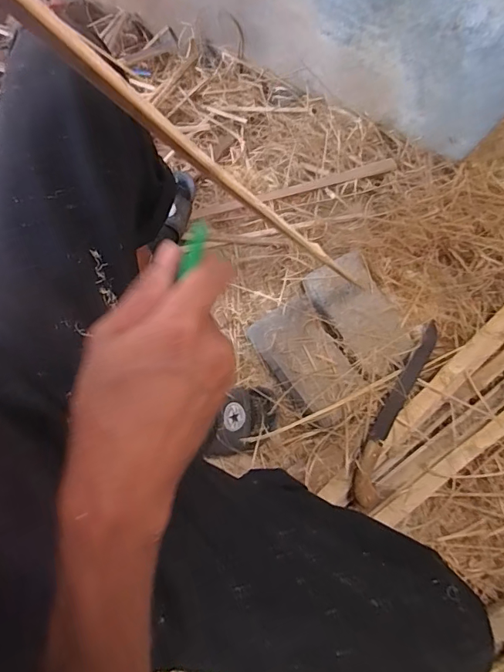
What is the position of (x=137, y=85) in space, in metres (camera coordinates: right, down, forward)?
(-0.245, -0.539, 0.888)

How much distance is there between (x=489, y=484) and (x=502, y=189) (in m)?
0.575

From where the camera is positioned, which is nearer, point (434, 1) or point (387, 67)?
point (434, 1)

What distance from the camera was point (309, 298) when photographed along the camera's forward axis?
2.644 feet

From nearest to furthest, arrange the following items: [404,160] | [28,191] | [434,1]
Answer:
[28,191] < [434,1] < [404,160]

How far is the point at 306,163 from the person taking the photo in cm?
88.6

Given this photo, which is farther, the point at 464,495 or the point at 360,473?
the point at 464,495

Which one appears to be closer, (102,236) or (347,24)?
(102,236)

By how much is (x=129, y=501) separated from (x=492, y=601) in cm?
76.7

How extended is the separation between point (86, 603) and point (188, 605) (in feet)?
0.797

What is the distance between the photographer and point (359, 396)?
0.747 metres

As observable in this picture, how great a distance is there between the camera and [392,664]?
43.5 cm

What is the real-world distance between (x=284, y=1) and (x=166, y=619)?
916 mm

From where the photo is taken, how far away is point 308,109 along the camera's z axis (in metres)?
0.898

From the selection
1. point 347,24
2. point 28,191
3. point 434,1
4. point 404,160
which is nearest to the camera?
point 28,191

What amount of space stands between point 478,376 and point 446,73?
51.8cm

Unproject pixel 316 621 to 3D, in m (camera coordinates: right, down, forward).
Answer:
(0.056, 0.258, 0.434)

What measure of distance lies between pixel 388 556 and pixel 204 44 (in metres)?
0.989

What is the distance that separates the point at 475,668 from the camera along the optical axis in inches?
17.86

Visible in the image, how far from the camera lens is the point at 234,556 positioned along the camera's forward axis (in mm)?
430

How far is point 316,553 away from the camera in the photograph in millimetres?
461

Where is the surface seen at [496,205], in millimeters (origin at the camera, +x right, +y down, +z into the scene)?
(477, -261, 886)

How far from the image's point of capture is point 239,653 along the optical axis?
0.429 meters
